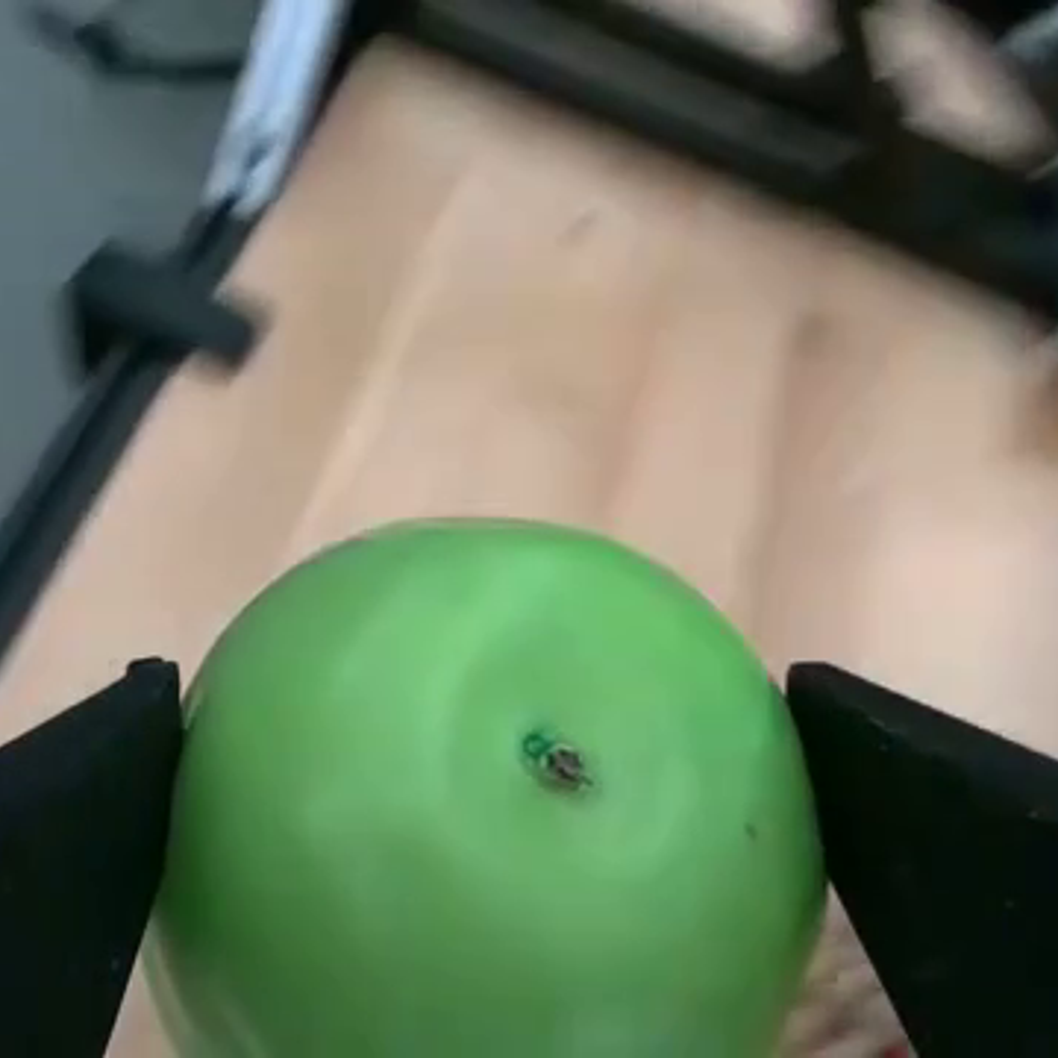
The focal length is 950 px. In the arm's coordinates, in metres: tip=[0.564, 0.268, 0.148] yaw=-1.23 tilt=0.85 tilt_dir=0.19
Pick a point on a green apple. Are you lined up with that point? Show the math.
Green apple: pixel (486, 780)
Going straight down, the gripper lands at: (495, 693)
Offset right in the image ≈ -0.007 m
Offset up in the image ≈ -0.016 m
Image right, in the arm's axes = (cos(yaw), sin(yaw)) = (cos(-1.23), sin(-1.23)) = (0.334, -0.942)
Image up, in the arm's axes = (-sin(yaw), cos(yaw)) = (0.942, 0.334)
Move = offset right · image right + offset up · image up = -0.007 · (0.334, -0.942) + (-0.016) · (0.942, 0.334) = (-0.017, 0.001) m
Goal = tip + move = (0.564, 0.268) + (-0.017, 0.001) = (0.547, 0.269) m
Length of the move = √((-0.017)² + 0.001²) = 0.017 m
Lined up (within 0.02 m)? 0.017 < 0.02, so yes
